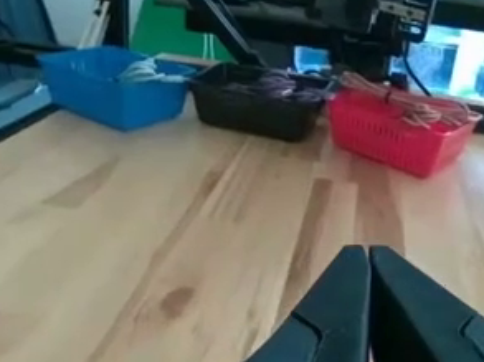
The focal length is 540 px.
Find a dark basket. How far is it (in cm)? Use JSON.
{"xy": [266, 116], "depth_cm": 61.3}
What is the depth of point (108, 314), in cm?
33.3
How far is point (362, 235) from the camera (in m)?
0.457
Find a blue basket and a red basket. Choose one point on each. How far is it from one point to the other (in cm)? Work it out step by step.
Blue basket: at (126, 104), depth ≈ 58.1 cm
Red basket: at (372, 133), depth ≈ 59.1 cm
Offset across the image ≈ 27.0 cm
Depth offset = 59.1 − 58.1 = 1.0 cm
Total distance = √(offset across the image² + depth offset²) = √(27.0² + 1.0²) = 27.0 cm
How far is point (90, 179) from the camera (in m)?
0.489
